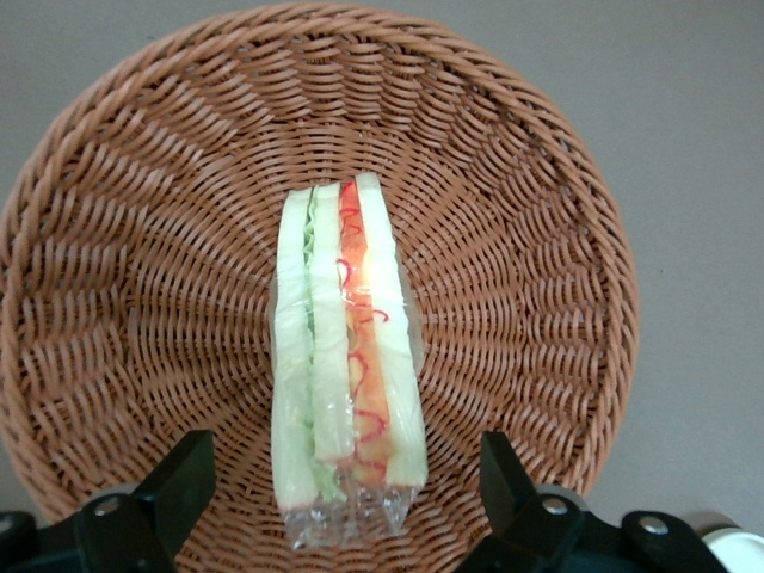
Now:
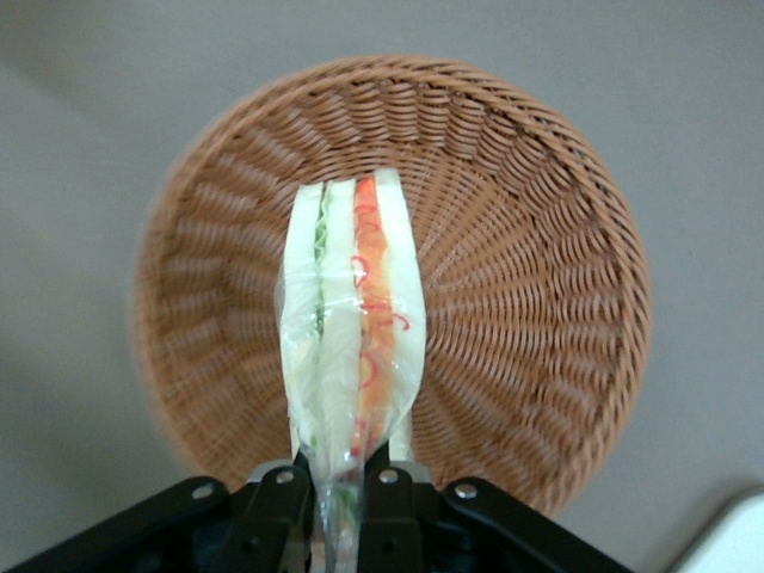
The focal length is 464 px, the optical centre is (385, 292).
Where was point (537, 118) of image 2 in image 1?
[523, 101]
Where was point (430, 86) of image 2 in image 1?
[402, 50]
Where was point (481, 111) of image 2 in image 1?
[458, 88]
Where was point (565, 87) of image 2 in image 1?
[541, 79]
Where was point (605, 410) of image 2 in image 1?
[587, 441]
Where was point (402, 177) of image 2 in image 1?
[361, 163]
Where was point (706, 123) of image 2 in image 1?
[678, 133]
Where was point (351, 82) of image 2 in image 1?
[305, 34]
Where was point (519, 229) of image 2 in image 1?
[490, 233]
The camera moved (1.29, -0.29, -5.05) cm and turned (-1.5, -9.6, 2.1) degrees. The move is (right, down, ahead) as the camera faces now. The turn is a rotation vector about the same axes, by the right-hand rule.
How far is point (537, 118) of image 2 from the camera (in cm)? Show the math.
In image 1: (523, 101)
Lens distortion: small
Corrected for the turn = (523, 101) rotated by (1.5, 9.6, -2.1) degrees = (607, 66)
Disparity in x = 607 − 537 = 70 px
Pixels from centre = 607 − 385 = 222 px
Depth = (focal length × move right − pixels from centre × move ahead) ÷ disparity = (464 × 1.29 − 222 × (-5.05)) ÷ 70 = (598.56 − (-1121.1)) ÷ 70 = 1719.66 ÷ 70 = 24.6 cm
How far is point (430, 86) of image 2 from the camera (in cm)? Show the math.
In image 1: (402, 50)
Lens distortion: small
Corrected for the turn = (402, 50) rotated by (1.5, 9.6, -2.1) degrees = (472, 28)
Disparity in y = 28 − 86 = -58 px
Pixels from centre = 28 − 292 = -264 px
Depth = (focal length × move down − pixels from centre × move ahead) ÷ disparity = (464 × (-0.29) − (-264) × (-5.05)) ÷ (-58) = (-134.56 − 1333.2) ÷ (-58) = -1467.76 ÷ (-58) = 25.3 cm
